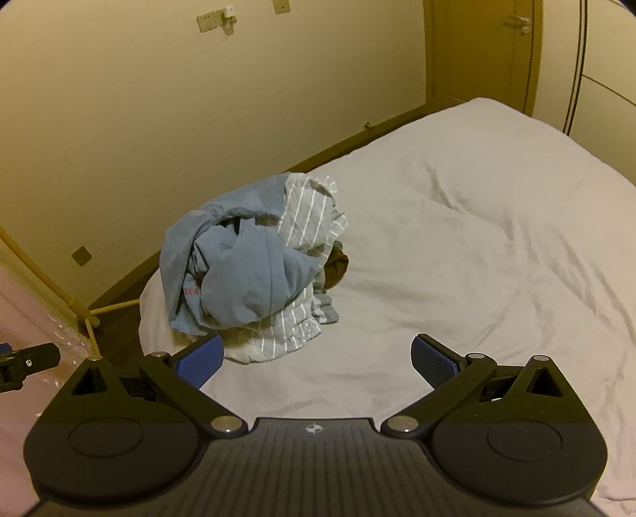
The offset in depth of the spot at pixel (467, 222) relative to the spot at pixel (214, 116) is -58.8 centimeters.
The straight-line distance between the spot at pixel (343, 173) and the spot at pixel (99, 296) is 142.8 centimeters.
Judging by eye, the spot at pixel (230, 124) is 122.0 centimeters from the camera.
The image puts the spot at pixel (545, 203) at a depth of 55.6 centimeters.
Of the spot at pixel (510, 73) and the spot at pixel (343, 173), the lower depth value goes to the spot at pixel (343, 173).
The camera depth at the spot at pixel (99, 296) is 127.5 centimeters.
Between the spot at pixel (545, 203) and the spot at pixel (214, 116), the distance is 131.1 centimeters.
